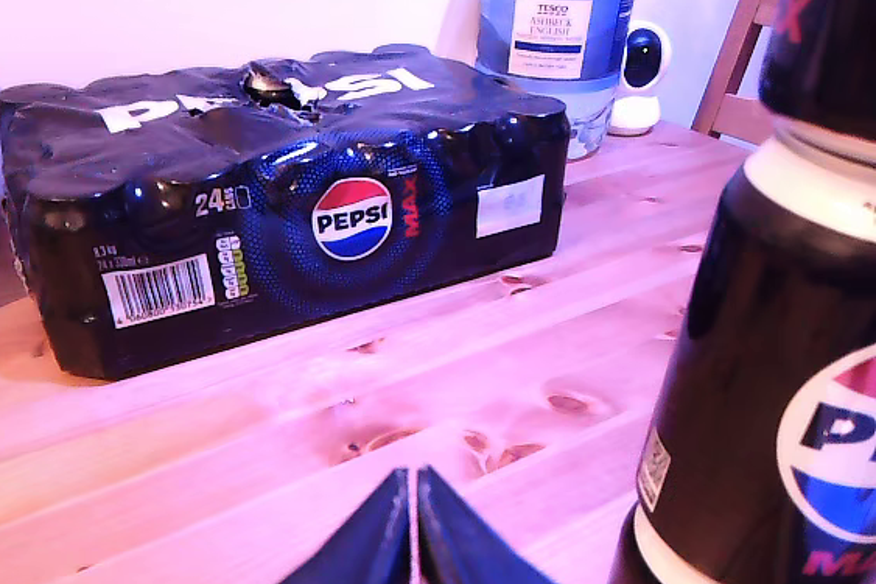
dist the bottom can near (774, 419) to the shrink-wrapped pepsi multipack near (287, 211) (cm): 33.8
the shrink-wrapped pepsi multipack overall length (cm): 38.4
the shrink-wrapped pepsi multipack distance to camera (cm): 44.2
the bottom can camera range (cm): 15.5
